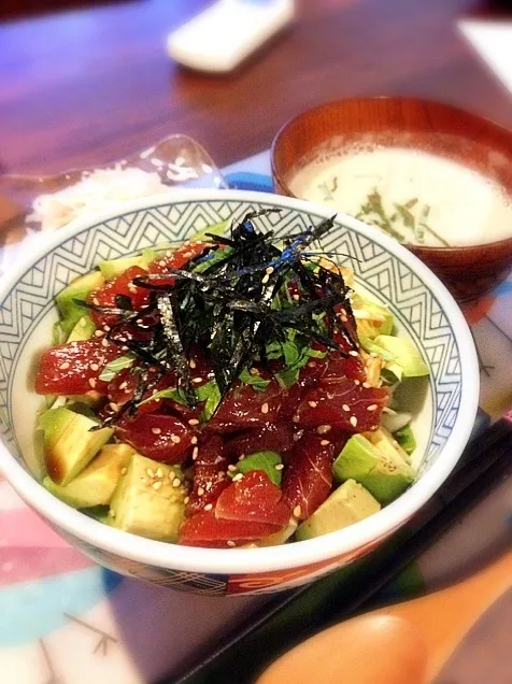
Prompt: Tell me how far into the scene the black seaweed garnish sits, measured from the camera.
Response: approx. 13.0 inches

Prompt: How far is it from the avocado chunk at column 95, row 479 over to the red tuna sashimi at column 74, row 367?
Response: approx. 1.6 inches

Prompt: Checking: how far is the avocado chunk at column 95, row 479 from my camera right now?
Response: approx. 12.3 inches

Prompt: Report the depth value at the red tuna sashimi at column 74, row 367.
Response: approx. 13.1 inches

Prompt: What's the camera depth reading for the spot at column 317, row 289?
Response: approx. 13.7 inches

